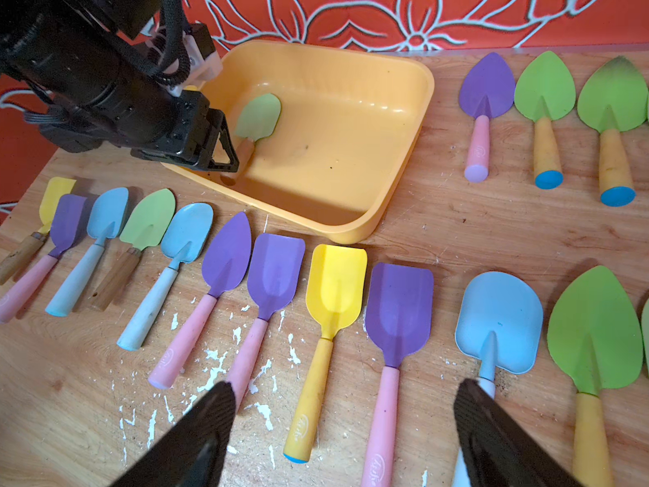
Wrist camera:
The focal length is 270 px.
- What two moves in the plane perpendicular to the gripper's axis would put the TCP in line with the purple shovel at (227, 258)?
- Left: 16.6 centimeters, then down: 10.3 centimeters.
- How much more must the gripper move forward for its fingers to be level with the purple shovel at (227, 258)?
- 26.6 centimeters.
